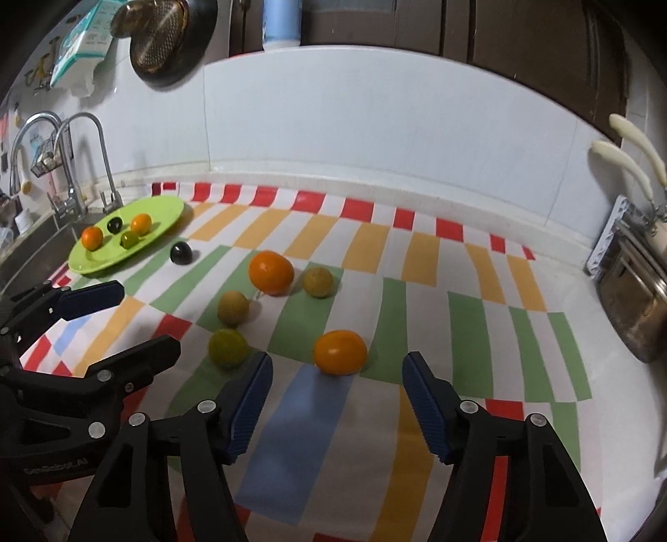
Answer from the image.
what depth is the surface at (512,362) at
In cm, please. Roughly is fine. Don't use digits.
Eighteen centimetres.
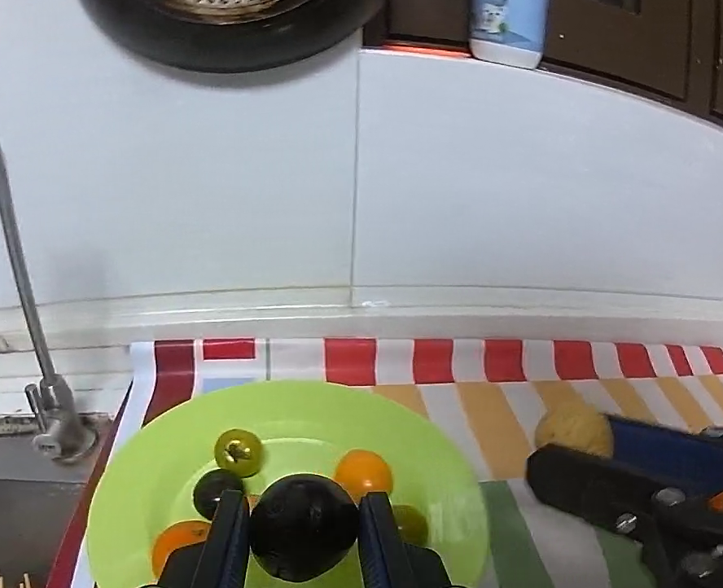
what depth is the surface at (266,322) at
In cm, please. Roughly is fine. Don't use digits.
Thirty-nine centimetres.
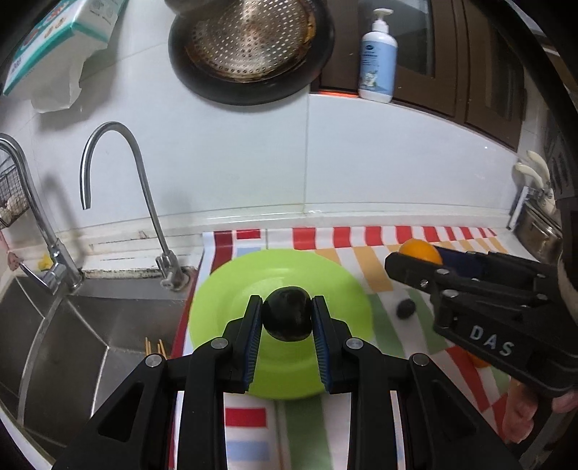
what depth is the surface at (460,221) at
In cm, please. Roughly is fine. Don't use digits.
Forty-two centimetres.
